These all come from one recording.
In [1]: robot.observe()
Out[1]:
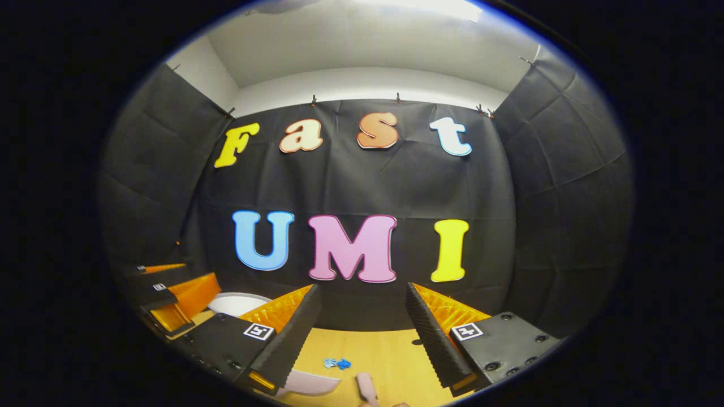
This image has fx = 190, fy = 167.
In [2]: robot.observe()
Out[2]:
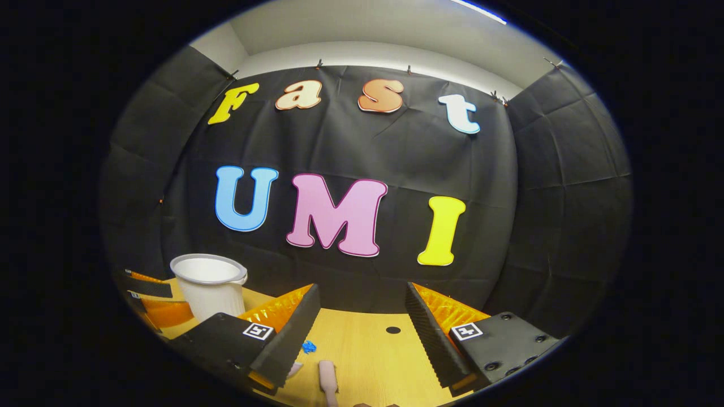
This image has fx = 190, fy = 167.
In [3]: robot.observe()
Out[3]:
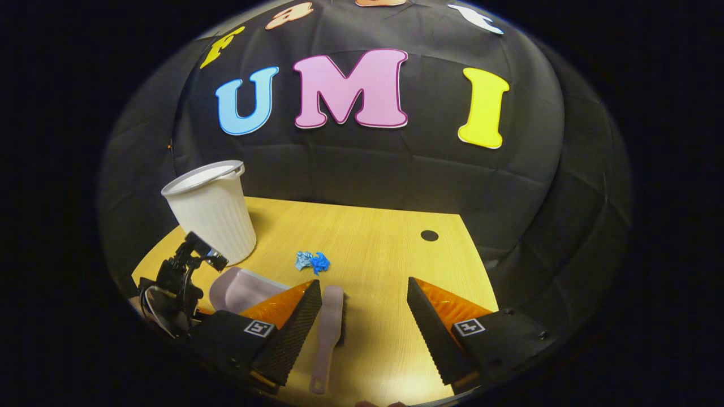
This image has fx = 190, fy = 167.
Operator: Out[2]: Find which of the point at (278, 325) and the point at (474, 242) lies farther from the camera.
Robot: The more distant is the point at (474, 242).
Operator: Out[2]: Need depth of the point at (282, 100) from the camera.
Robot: It's roughly 69.2 cm from the lens.
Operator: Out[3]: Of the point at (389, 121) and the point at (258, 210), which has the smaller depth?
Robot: The nearer one is the point at (389, 121).
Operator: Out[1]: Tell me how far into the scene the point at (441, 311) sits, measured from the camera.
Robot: The camera is 8.6 cm from the point at (441, 311).
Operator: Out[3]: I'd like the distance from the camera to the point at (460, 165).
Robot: That's 48.2 cm.
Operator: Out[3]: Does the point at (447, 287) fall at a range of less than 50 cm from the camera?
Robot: Yes
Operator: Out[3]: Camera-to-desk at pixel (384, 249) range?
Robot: Depth: 41.6 cm.
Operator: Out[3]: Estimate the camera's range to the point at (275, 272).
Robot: Approximately 32.1 cm.
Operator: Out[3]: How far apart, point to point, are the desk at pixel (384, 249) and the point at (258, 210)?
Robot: Roughly 45.9 cm in a straight line.
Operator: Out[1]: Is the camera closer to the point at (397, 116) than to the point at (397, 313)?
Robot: No
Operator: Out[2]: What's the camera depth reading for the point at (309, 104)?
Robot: Approximately 69.3 cm.
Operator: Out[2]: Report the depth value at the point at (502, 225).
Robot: I'd estimate 63.8 cm.
